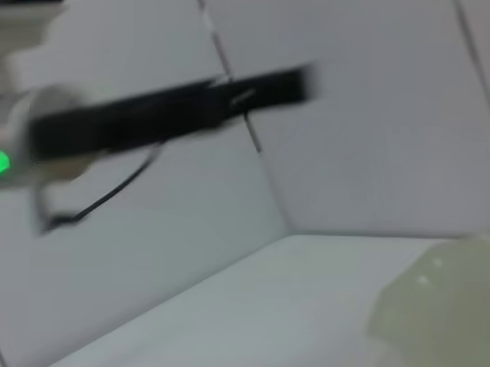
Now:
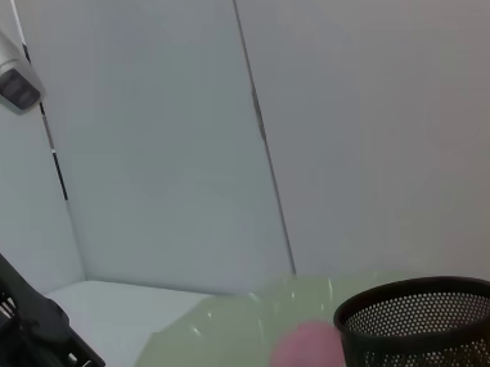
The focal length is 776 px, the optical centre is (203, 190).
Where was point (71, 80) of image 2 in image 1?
[252, 35]
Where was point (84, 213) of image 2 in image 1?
[282, 169]
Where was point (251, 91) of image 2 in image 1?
[453, 14]
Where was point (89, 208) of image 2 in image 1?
[287, 163]
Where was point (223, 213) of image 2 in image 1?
[434, 151]
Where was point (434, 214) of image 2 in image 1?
out of view
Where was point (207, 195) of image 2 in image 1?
[414, 134]
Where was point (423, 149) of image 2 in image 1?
out of view
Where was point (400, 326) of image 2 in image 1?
out of view
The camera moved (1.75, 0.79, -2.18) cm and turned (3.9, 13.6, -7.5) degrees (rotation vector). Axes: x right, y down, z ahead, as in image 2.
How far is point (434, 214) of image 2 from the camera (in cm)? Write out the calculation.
In image 1: out of view, so can't triangulate
Estimated depth ≈ 60.0 cm
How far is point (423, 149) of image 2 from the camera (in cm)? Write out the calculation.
In image 1: out of view, so can't triangulate
Estimated depth ≈ 58.9 cm
